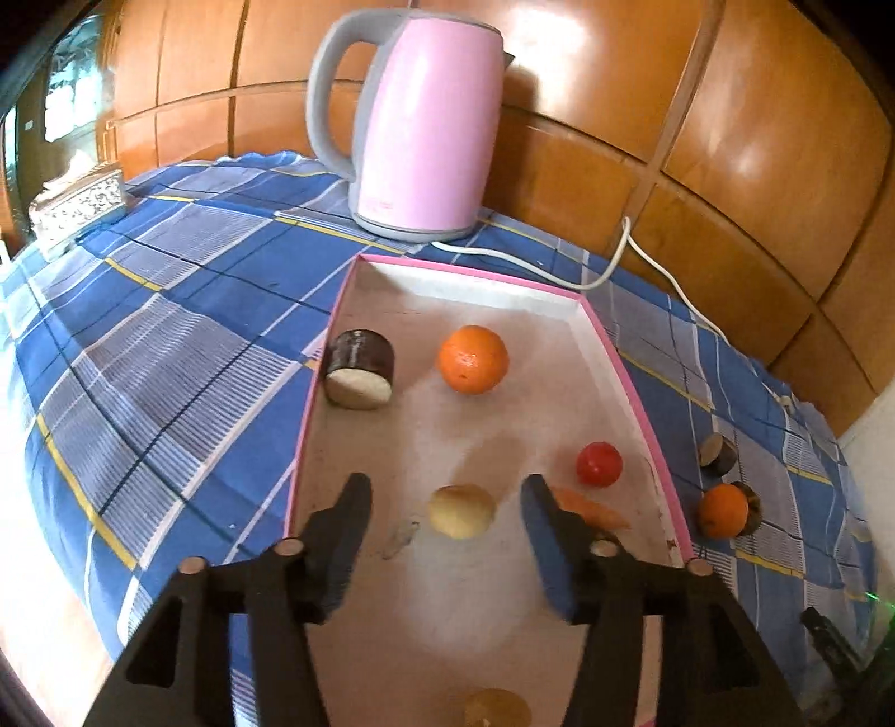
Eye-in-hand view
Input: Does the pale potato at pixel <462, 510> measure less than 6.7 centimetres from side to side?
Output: yes
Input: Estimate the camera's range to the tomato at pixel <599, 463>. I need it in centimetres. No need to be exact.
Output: 16
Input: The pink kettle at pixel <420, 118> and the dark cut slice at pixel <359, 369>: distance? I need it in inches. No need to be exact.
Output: 9
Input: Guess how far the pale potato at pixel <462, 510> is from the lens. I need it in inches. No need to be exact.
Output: 5
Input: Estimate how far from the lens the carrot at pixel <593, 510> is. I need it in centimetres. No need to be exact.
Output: 15
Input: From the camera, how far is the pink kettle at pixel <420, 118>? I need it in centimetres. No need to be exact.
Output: 22
